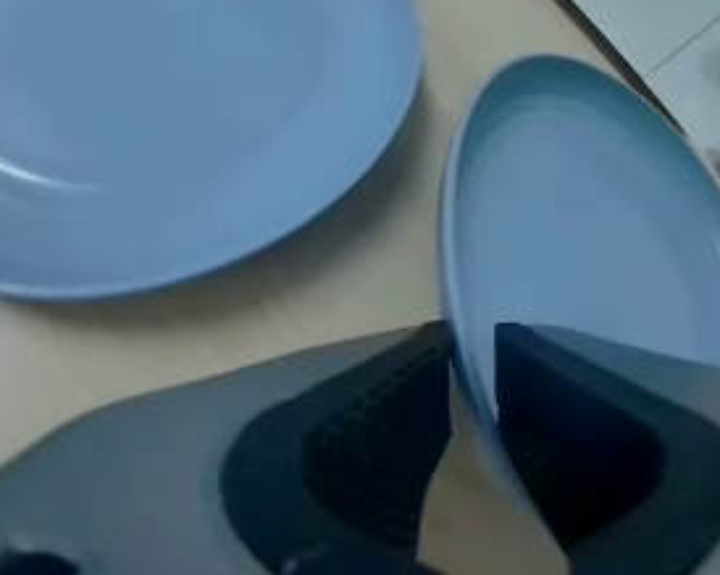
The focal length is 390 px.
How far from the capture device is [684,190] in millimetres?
184

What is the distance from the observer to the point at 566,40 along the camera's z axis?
0.869 feet

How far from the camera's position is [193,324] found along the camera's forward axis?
0.137 meters

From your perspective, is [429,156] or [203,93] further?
[429,156]

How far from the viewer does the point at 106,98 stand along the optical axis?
0.137m

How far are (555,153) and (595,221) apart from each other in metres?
0.040

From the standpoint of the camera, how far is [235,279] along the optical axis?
0.472 ft

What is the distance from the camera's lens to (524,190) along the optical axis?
15.5 cm

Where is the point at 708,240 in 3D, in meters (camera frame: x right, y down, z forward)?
(0.205, -0.012, 0.185)

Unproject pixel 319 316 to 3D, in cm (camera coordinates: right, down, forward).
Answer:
(-1.4, 1.0, 15.2)

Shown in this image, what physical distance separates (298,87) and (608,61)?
315 mm

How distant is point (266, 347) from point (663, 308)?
18.4 centimetres

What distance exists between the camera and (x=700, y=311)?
0.579ft

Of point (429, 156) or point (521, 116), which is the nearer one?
point (521, 116)

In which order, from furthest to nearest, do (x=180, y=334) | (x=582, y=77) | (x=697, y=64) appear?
(x=697, y=64)
(x=582, y=77)
(x=180, y=334)

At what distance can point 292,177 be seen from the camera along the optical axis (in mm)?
142

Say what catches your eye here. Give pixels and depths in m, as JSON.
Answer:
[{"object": "dark blue plate", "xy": [603, 229], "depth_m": 0.171}]

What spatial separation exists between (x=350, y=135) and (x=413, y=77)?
0.036m
